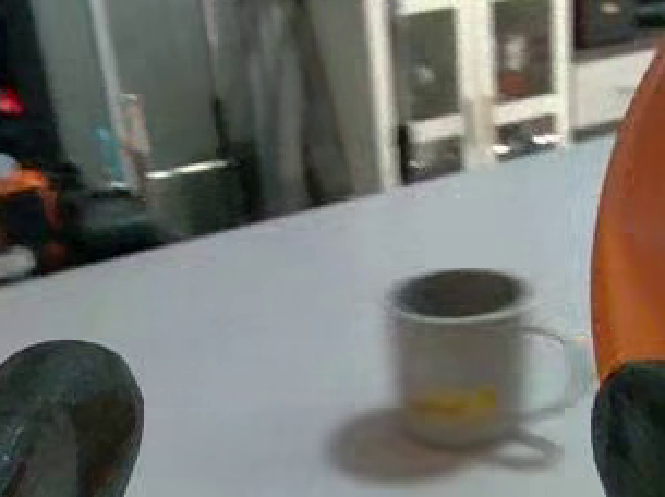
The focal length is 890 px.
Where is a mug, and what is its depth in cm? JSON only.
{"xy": [467, 354], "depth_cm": 44.5}
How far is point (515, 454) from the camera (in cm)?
45.0
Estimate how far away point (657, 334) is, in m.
0.212
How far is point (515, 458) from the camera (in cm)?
44.5
